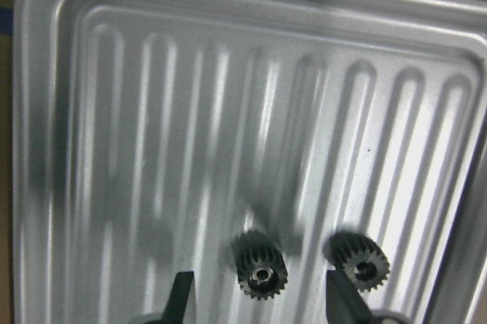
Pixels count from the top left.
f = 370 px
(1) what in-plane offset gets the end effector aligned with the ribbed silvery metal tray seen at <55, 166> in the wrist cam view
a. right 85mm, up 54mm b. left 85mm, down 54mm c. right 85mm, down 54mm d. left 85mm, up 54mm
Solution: d
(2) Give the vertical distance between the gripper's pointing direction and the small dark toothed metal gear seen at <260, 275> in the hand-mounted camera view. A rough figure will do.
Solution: up 5mm
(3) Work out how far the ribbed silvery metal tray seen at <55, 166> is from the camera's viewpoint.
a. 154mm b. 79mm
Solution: a
